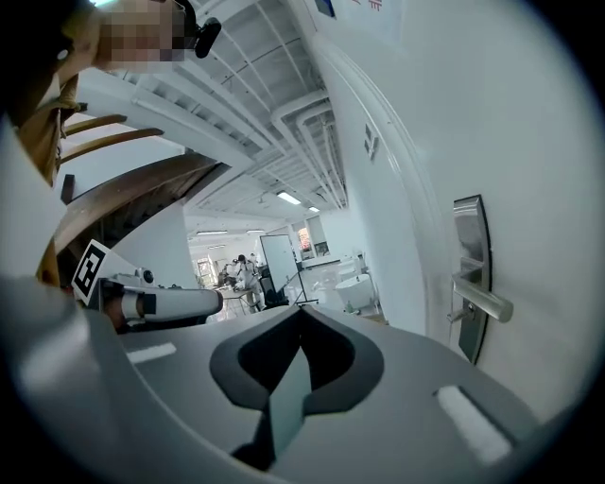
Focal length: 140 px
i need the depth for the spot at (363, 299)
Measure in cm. The spot at (363, 299) sits about 226.7 cm away.
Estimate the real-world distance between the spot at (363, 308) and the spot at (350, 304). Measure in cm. Roughly 24.1 cm.
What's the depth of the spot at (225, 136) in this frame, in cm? The camera is 127.7 cm from the spot at (225, 136).
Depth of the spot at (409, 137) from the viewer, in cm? 24.8 cm from the camera.
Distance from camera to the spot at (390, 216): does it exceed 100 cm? no
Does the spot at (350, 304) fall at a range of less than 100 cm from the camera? no
